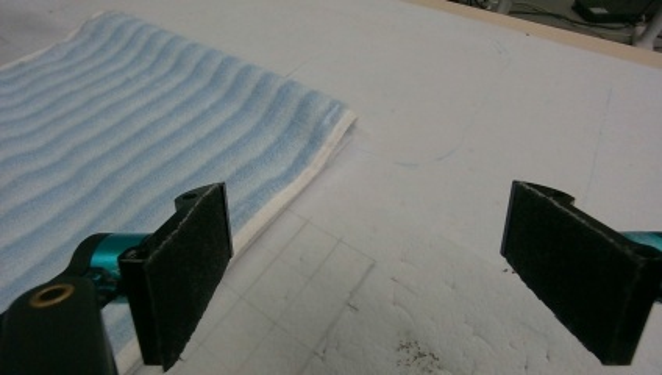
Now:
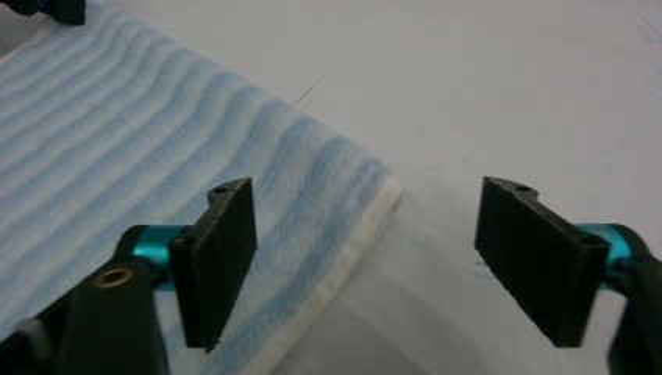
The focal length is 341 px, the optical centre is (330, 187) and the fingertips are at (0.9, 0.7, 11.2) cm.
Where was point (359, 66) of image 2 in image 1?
[329, 55]
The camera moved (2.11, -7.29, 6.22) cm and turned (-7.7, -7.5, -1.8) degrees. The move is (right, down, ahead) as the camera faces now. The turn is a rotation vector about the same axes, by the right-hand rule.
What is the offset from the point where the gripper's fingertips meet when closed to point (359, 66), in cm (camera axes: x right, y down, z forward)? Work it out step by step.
Same point in image 1: (329, 55)
Lens distortion: small
With the camera's turn undone = (329, 55) rotated by (7.7, 7.5, 1.8) degrees = (381, -2)
Parallax in y = -2 - 66 = -68 px
Pixels from centre = -2 - 187 = -189 px
Depth = (focal length * move down - pixels from centre * move ahead) / parallax = (341 * (-7.29) - (-189) * 6.22) / (-68) = (-2485.89 - (-1175.58)) / (-68) = -1310.31 / (-68) = 19.3 cm
Right of the camera = (x - centre x) * depth / focal length = (359 - 330) * 19.3 / 341 = 1.6 cm
Down from the camera = (y - centre y) * depth / focal length = (66 - 187) * 19.3 / 341 = -6.8 cm
From the fingertips = (right, down, depth) - fingertips = (1.6, -6.8, 19.3) - (0.9, 0.7, 11.2) = (0.7, -7.5, 8.1) cm
Between the fingers? no
